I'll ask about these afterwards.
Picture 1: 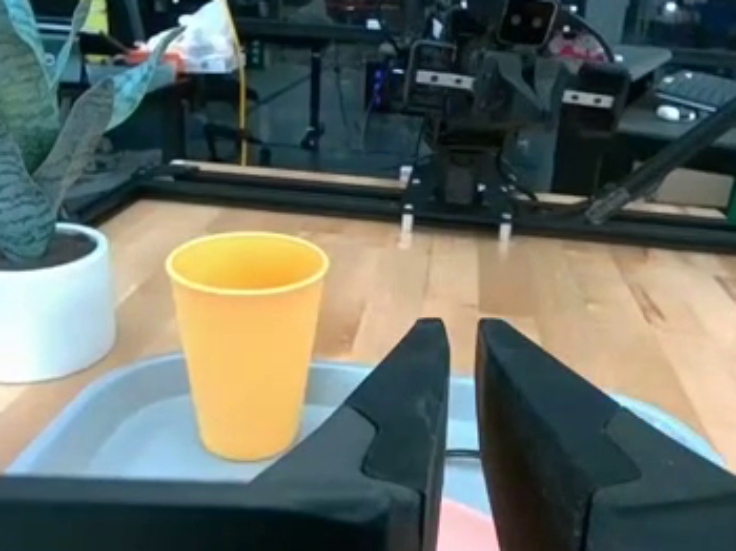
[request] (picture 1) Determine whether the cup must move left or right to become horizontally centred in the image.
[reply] right
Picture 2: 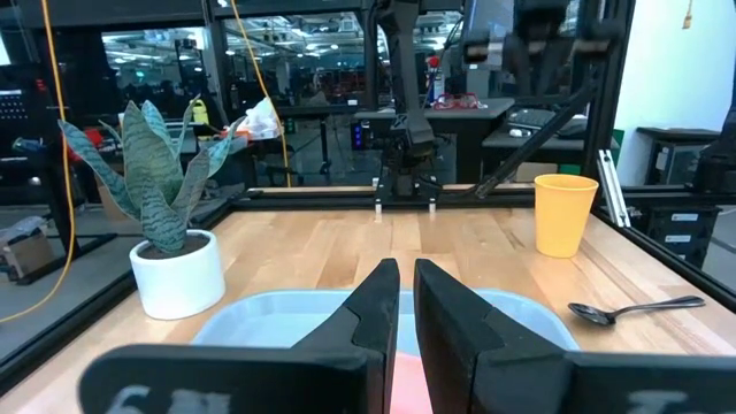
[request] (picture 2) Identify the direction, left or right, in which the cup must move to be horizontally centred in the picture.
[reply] left
